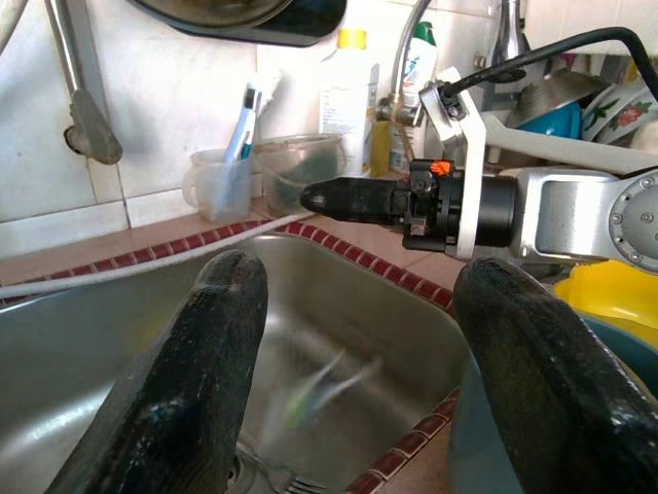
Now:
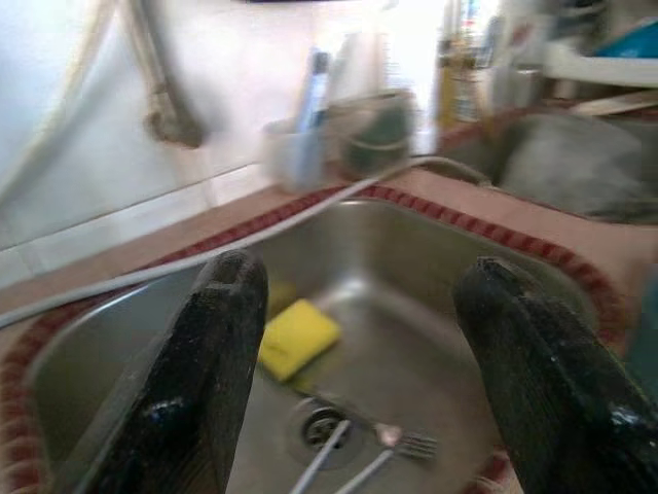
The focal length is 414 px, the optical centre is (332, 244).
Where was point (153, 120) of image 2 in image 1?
[71, 132]
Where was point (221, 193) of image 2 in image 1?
[139, 214]
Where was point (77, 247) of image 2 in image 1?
out of view
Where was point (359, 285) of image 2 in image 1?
[275, 321]
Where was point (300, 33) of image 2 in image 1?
[240, 70]
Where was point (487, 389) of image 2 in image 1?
on the gripper
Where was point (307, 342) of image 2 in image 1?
hidden
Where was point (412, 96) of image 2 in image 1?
[343, 142]
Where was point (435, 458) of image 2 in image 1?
out of view
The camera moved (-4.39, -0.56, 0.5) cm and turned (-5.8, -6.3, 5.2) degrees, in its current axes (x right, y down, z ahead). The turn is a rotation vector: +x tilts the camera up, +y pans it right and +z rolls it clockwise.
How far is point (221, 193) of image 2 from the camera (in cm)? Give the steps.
Same point in image 1: (139, 214)
Lens distortion: small
Corrected for the turn = (139, 214) rotated by (5.8, 6.3, -5.2) degrees = (187, 189)
Parallax in x = 187 − 221 = -34 px
Pixels from centre = 187 − 332 = -145 px
Depth = (focal length × move right − pixels from centre × move ahead) / parallax = (414 × (-4.39) − (-145) × 0.5) / (-34) = (-1817.46 − (-72.5)) / (-34) = -1744.96 / (-34) = 51.3 cm
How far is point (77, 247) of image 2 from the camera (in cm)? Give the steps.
Same point in image 1: out of view, so can't triangulate
Depth by eye ≈ 42.1 cm
